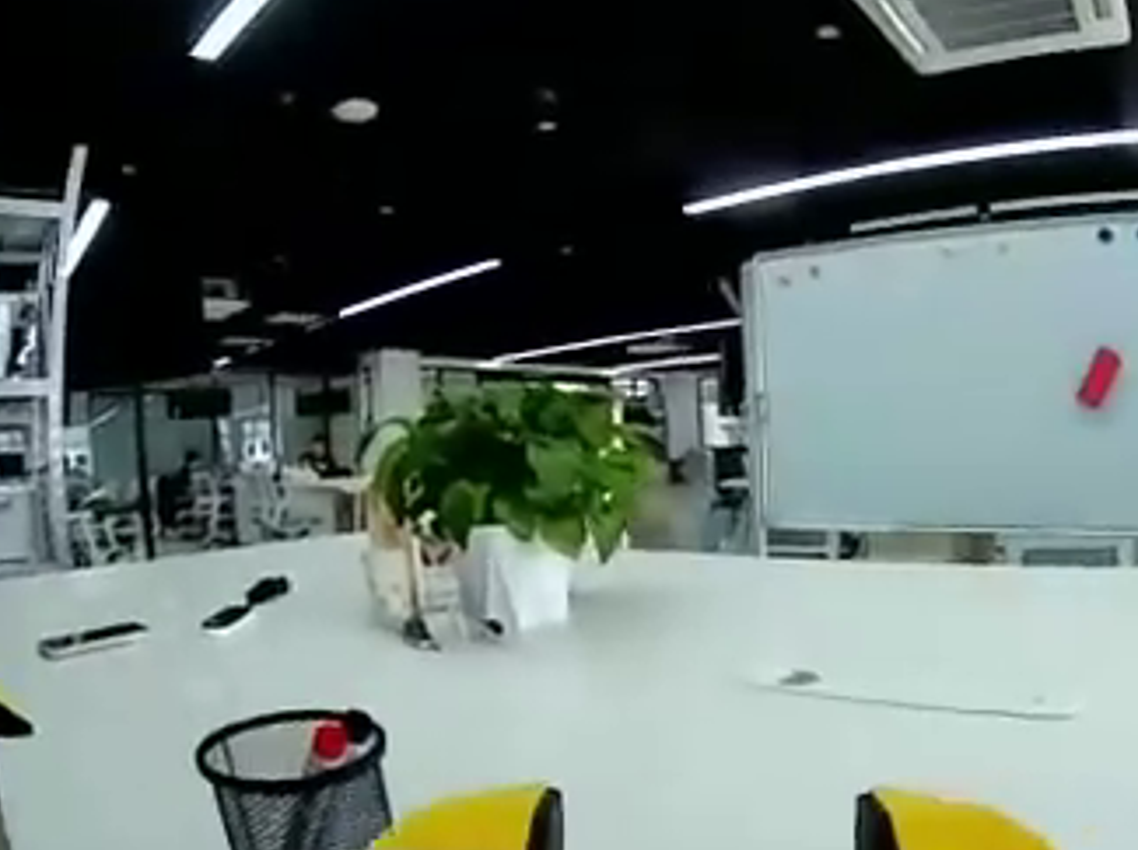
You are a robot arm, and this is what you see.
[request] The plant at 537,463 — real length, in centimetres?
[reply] 32.9 centimeters
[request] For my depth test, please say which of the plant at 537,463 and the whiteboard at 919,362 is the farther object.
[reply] the whiteboard
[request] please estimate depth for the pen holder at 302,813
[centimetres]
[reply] 23.7 centimeters
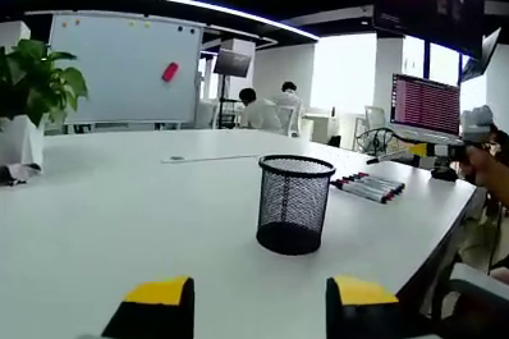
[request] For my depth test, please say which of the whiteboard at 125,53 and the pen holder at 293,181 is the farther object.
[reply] the whiteboard
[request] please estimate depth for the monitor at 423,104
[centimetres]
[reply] 97.3 centimeters
